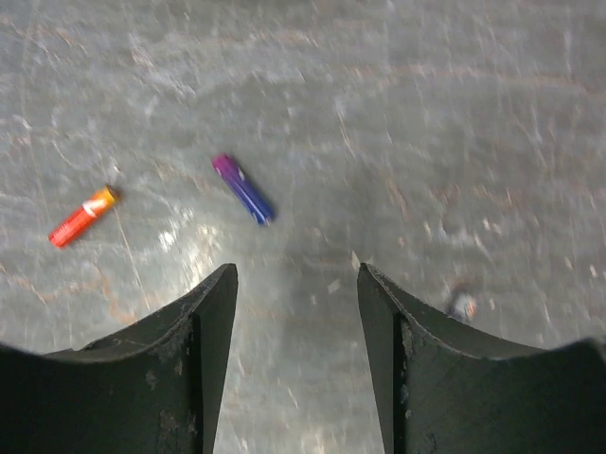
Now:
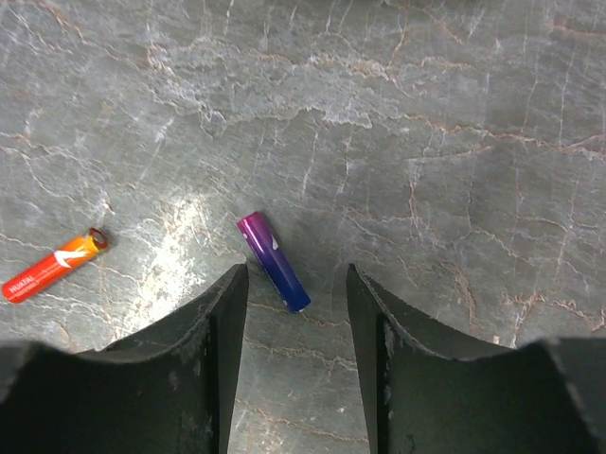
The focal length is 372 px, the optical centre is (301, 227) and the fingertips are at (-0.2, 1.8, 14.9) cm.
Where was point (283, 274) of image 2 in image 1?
[251, 195]
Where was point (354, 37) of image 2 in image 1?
[279, 15]
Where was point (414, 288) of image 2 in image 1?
[355, 195]
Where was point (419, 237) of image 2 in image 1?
[352, 155]
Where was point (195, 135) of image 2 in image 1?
[174, 107]
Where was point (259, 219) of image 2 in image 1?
[228, 158]
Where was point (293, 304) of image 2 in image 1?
[262, 219]
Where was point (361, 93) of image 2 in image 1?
[291, 54]
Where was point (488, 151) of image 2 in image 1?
[395, 82]
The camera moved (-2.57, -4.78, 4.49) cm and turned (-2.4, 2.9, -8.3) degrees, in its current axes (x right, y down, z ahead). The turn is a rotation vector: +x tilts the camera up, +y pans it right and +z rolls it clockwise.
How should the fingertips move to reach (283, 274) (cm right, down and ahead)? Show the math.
Same point in image 1: (251, 195)
Lens distortion: small
Without the rotation = (251, 195) rotated by (2.4, -2.9, 8.3) degrees = (238, 171)
Parallax in y = 171 - 274 = -103 px
Pixels from centre = 171 - 227 = -56 px
Depth = (focal length * move down - pixels from centre * move ahead) / parallax = (372 * (-4.78) - (-56) * 4.49) / (-103) = (-1778.16 - (-251.44)) / (-103) = -1526.72 / (-103) = 14.8 cm
Right of the camera = (x - centre x) * depth / focal length = (283 - 301) * 14.8 / 372 = -0.7 cm
Down from the camera = (y - centre y) * depth / focal length = (274 - 227) * 14.8 / 372 = 1.9 cm
From the fingertips = (right, down, depth) - fingertips = (-0.7, 1.9, 14.8) - (-0.2, 1.8, 14.9) = (-0.5, 0.1, -0.1) cm
If I closed now, would that point be between the fingertips? yes
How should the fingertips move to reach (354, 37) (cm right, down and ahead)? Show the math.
Same point in image 1: (279, 15)
Lens distortion: small
Without the rotation = (279, 15) rotated by (2.4, -2.9, 8.3) degrees = (292, -9)
Parallax in x = 292 - 354 = -62 px
Pixels from centre = 292 - 301 = -9 px
Depth = (focal length * move right - pixels from centre * move ahead) / parallax = (372 * (-2.57) - (-9) * 4.49) / (-62) = (-956.04 - (-40.41)) / (-62) = -915.63 / (-62) = 14.8 cm
Right of the camera = (x - centre x) * depth / focal length = (354 - 301) * 14.8 / 372 = 2.1 cm
Down from the camera = (y - centre y) * depth / focal length = (37 - 227) * 14.8 / 372 = -7.6 cm
From the fingertips = (right, down, depth) - fingertips = (2.1, -7.6, 14.8) - (-0.2, 1.8, 14.9) = (2.3, -9.4, -0.1) cm
If I closed now, would that point be between the fingertips? no
